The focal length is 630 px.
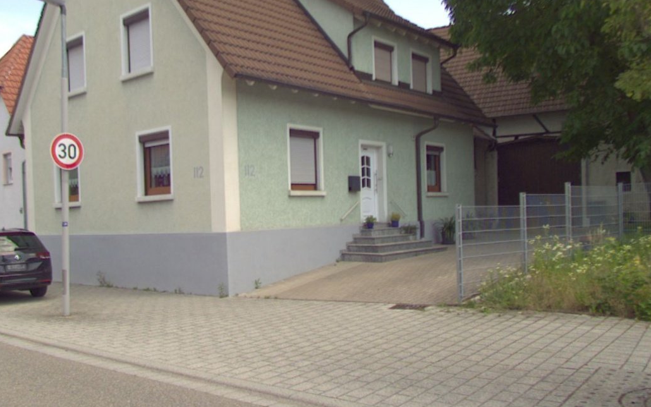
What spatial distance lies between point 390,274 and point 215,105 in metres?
4.84

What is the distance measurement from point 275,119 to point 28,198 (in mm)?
8351

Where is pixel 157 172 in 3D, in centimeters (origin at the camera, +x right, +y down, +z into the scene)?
(-384, -70, 1403)

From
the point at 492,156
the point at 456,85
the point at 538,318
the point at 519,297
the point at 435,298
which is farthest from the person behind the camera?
the point at 492,156

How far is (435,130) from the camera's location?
19.3 m

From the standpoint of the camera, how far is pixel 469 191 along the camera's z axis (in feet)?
68.9

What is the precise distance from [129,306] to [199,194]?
2830 mm

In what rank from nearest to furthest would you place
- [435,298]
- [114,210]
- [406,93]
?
[435,298], [114,210], [406,93]

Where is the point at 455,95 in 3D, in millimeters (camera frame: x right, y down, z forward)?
(3992, -3297, 20641)

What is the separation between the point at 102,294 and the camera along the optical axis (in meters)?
13.0

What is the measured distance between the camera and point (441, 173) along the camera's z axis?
19712mm

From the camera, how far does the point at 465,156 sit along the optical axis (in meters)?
20.8

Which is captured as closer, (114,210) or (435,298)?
(435,298)

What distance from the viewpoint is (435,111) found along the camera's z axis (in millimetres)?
17829

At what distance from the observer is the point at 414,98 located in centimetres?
1761

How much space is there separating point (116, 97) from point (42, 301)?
509 centimetres

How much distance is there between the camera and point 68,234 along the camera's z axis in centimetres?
1576

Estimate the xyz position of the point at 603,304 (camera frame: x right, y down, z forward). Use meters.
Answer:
(3.82, 1.37, 9.31)

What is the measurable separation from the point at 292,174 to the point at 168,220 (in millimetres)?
2939

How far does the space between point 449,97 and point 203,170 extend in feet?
32.6

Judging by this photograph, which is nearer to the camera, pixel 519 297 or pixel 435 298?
pixel 519 297

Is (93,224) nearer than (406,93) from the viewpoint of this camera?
Yes

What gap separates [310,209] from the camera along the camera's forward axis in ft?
47.2
